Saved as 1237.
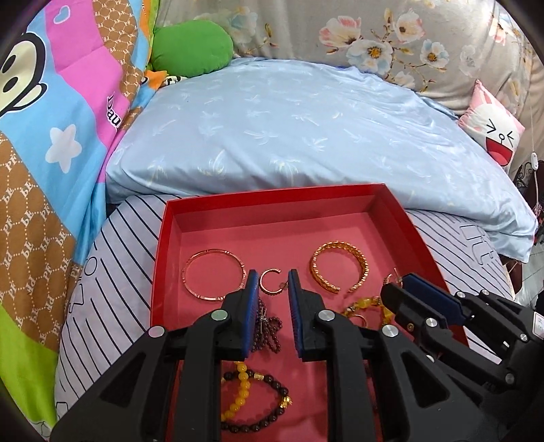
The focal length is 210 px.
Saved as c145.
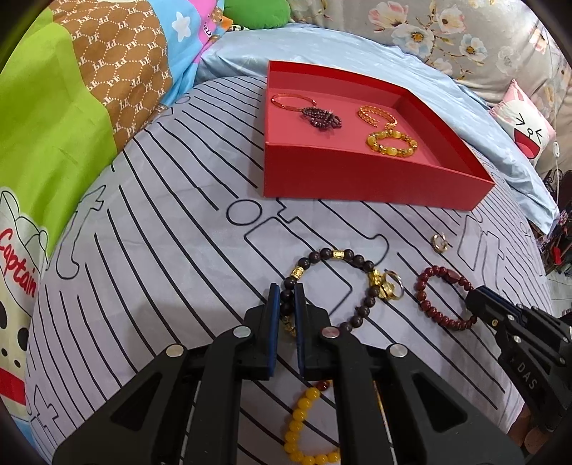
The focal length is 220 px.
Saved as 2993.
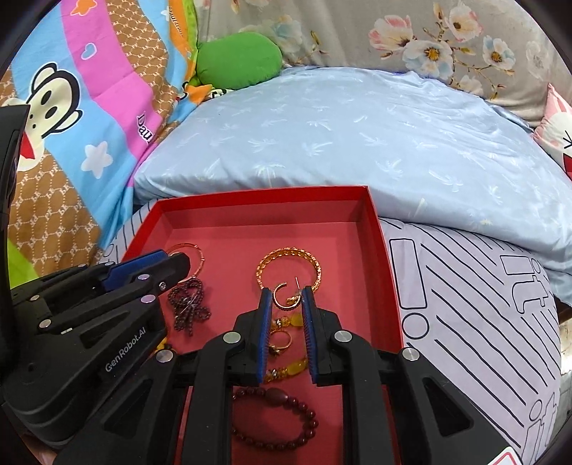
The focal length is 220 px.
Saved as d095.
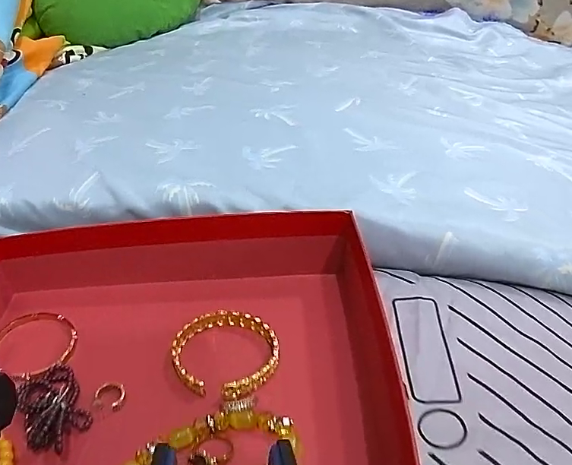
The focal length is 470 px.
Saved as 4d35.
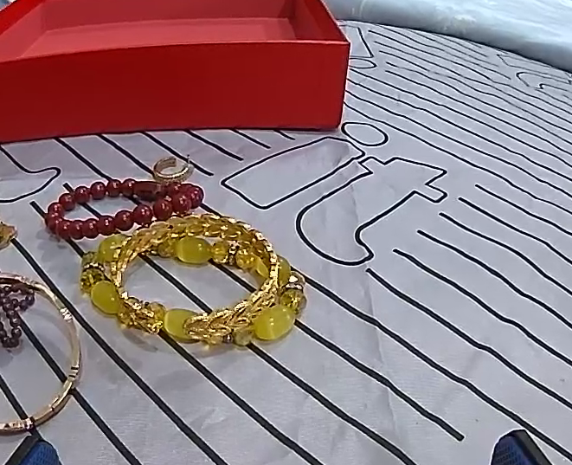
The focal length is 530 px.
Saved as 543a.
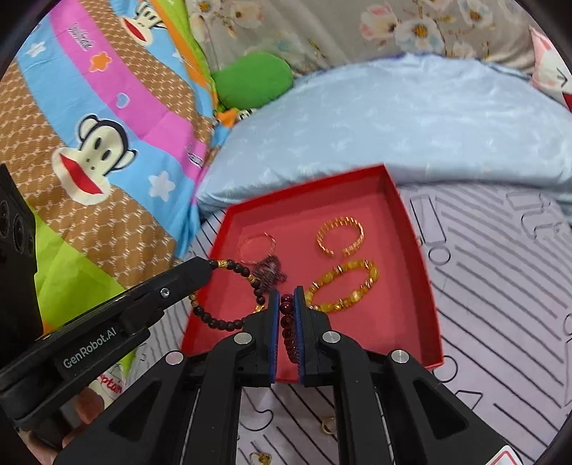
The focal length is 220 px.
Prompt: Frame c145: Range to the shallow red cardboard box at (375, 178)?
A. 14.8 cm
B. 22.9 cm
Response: A

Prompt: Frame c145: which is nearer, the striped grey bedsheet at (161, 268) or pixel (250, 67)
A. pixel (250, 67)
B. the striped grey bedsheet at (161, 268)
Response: B

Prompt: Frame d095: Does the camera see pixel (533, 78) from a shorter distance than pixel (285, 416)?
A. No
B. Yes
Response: A

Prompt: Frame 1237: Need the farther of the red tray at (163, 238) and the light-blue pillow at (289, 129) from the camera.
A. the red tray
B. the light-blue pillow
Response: B

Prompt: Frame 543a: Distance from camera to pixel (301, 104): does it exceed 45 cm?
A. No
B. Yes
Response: B

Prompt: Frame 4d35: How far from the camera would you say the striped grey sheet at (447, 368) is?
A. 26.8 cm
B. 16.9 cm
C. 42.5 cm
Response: B

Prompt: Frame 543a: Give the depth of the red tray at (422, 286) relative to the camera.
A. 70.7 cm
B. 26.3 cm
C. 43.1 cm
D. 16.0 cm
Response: D

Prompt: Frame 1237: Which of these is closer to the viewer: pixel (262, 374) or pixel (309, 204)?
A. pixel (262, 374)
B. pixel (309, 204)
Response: A

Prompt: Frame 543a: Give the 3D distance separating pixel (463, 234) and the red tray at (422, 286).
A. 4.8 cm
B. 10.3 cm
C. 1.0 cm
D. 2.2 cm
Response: B

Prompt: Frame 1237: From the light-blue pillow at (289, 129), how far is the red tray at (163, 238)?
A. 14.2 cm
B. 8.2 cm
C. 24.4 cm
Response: C

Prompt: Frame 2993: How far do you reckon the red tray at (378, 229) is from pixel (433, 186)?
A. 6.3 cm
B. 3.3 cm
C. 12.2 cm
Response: C

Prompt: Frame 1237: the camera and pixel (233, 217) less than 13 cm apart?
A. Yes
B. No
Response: B

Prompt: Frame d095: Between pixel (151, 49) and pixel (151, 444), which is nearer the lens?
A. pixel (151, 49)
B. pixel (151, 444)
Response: B

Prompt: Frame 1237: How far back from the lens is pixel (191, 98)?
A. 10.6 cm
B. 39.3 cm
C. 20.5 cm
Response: B

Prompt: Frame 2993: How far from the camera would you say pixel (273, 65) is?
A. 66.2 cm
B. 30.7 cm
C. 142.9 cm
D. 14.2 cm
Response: A

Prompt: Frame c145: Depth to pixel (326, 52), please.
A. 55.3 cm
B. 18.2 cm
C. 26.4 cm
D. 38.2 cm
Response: D

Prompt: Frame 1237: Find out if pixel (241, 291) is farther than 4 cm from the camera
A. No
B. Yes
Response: B

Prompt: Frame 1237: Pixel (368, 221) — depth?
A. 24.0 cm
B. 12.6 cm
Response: A

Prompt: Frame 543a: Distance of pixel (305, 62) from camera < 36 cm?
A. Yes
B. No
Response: B

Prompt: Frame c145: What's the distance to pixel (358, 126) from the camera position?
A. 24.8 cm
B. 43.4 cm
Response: A

